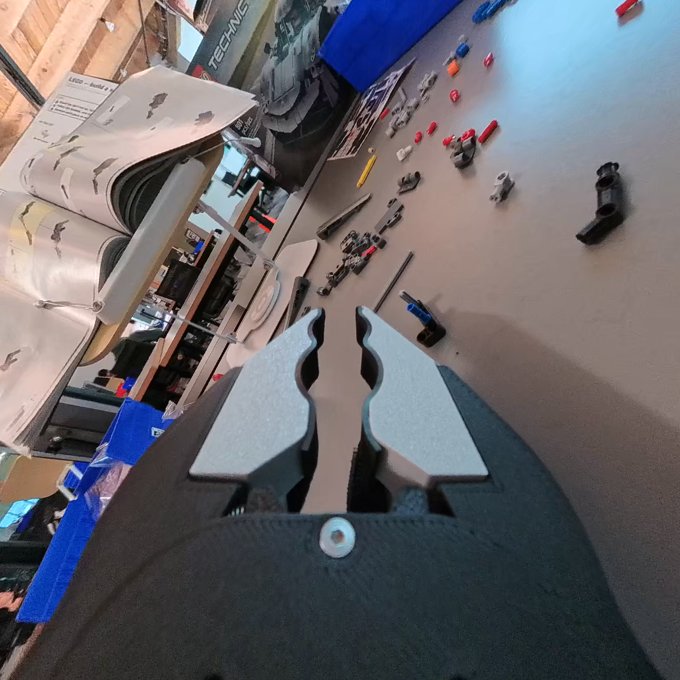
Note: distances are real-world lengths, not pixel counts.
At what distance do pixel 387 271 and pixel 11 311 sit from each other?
43.3 centimetres

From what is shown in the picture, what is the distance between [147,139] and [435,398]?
0.436m

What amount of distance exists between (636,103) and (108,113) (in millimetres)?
543

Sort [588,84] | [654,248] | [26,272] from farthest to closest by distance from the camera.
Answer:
[26,272]
[588,84]
[654,248]

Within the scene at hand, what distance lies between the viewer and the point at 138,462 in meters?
0.065

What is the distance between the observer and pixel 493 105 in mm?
221

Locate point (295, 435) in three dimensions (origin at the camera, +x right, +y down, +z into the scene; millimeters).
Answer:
(-11, 24, 72)

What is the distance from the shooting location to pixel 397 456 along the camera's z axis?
2.63 inches

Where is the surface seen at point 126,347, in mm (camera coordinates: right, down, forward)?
(-2361, 80, 3152)

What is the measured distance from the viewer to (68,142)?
0.358m

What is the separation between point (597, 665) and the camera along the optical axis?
0.122 ft

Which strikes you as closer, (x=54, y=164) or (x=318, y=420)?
(x=318, y=420)

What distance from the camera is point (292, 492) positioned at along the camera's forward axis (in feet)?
0.648

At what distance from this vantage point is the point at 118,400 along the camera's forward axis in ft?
2.221

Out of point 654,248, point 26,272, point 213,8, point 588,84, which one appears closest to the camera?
point 654,248

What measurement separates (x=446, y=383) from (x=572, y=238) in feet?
0.349

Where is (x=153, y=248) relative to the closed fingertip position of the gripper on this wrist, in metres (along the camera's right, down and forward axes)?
(-0.211, -0.088, 0.171)

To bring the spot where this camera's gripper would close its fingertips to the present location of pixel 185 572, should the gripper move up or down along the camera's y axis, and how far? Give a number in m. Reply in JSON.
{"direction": "down", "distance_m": 0.052}

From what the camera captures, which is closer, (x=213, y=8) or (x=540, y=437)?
(x=540, y=437)

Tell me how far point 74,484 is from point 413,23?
2486 mm

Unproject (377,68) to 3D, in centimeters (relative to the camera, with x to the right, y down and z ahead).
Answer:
(6.6, -48.2, 50.6)

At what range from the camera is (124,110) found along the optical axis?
37.7 cm

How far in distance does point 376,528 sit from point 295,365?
0.055 m

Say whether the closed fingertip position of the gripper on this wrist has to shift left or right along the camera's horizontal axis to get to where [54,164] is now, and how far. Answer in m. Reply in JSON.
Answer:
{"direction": "left", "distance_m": 0.327}

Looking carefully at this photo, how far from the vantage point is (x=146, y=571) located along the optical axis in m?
0.045

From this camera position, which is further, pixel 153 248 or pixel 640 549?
pixel 153 248

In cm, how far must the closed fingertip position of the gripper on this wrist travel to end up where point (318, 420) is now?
10.8
